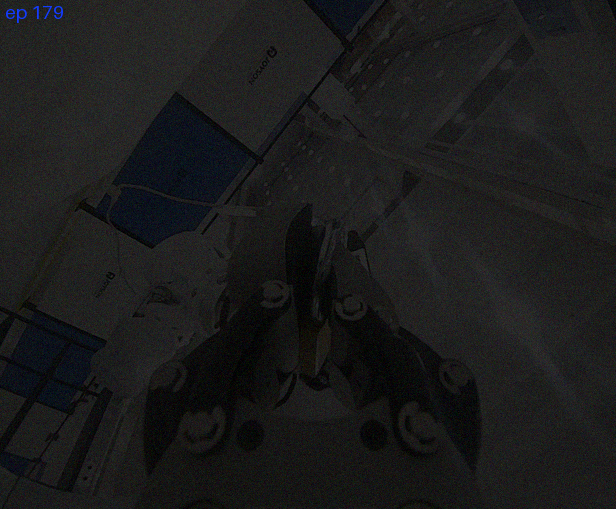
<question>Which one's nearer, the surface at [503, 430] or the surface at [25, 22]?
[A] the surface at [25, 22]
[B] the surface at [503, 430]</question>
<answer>A</answer>
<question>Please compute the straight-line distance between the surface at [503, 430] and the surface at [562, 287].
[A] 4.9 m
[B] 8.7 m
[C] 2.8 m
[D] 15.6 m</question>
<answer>C</answer>
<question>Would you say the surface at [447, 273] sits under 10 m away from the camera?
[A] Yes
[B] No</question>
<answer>A</answer>
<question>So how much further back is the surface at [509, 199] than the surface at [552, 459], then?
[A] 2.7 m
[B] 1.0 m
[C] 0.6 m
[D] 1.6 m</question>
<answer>D</answer>
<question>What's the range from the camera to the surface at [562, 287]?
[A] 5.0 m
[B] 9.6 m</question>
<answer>A</answer>
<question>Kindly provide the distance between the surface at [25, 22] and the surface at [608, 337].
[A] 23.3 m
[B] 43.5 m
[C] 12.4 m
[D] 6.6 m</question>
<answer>D</answer>
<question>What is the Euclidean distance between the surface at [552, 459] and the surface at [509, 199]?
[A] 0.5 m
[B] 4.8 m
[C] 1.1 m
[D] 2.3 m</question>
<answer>B</answer>
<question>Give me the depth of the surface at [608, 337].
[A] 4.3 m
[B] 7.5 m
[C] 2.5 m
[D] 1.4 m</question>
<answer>A</answer>
